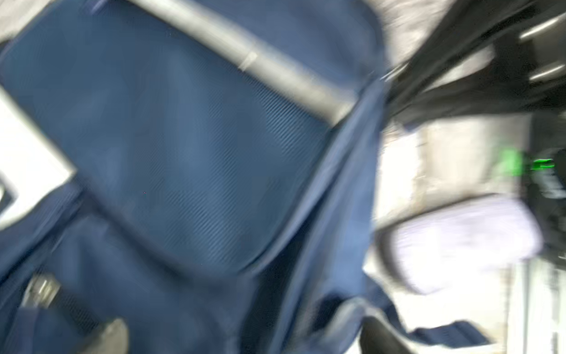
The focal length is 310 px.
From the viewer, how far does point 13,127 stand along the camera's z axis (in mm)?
185

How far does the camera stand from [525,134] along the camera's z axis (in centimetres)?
43.1

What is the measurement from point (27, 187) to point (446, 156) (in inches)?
16.16

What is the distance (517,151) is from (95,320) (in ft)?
1.57

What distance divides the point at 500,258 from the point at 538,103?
185 millimetres

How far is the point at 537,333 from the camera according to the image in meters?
0.33

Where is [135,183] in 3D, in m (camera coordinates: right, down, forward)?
(-0.084, 0.003, 0.164)

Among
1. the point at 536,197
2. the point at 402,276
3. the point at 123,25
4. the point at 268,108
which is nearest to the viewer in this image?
the point at 268,108

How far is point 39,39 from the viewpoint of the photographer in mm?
195

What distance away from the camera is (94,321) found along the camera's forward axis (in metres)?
0.17

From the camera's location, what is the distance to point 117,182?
0.545 feet

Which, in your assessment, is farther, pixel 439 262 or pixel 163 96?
pixel 439 262

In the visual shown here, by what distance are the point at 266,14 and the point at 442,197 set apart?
0.930 feet

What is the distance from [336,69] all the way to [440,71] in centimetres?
5.3

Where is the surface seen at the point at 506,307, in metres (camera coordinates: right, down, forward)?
(0.216, 0.119, 0.335)

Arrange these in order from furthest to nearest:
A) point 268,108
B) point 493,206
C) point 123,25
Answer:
1. point 493,206
2. point 123,25
3. point 268,108

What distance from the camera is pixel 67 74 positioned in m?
0.19

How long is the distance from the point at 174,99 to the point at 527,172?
418 millimetres

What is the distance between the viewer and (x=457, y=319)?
317 mm

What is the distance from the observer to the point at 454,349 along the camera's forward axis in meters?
0.31

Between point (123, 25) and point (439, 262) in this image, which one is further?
point (439, 262)

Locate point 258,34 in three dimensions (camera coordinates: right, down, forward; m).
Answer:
(-0.015, -0.075, 0.169)

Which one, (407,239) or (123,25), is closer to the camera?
(123,25)
